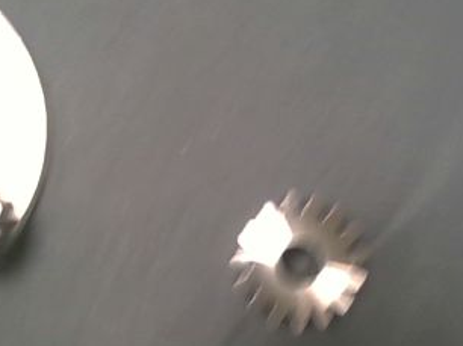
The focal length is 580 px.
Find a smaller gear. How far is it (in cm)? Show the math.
Position in the image: (300, 256)
Edge pixels: (249, 221), (349, 307)
Size in the image = sqrt((349 - 249)^2 + (307 - 221)^2) = 132 px
Actual size ≈ 5.0 cm
Distance = focal length * actual size / size in the image = 580 * 5.0 / 132 = 22.0 cm
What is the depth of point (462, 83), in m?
0.248
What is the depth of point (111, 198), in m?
0.247
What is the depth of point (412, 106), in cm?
24.8
